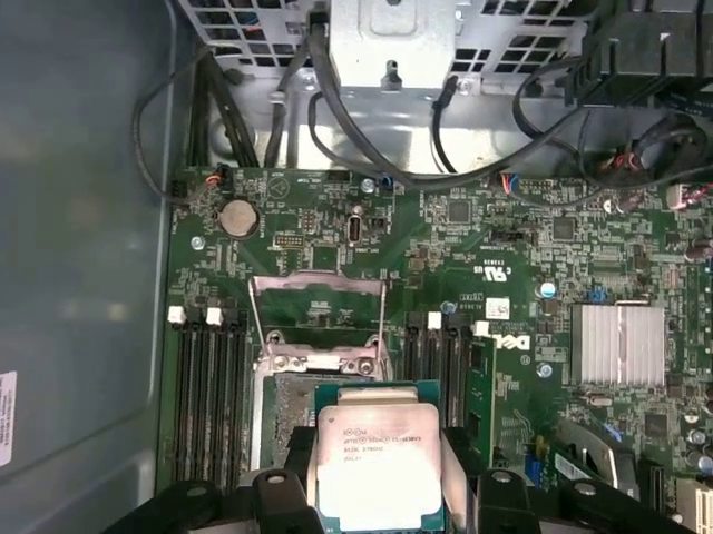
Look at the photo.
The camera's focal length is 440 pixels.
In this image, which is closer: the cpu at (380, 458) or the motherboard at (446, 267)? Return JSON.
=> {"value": "cpu"}
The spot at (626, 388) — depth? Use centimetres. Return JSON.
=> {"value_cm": 23.9}
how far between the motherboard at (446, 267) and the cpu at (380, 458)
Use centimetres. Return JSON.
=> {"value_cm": 12.3}
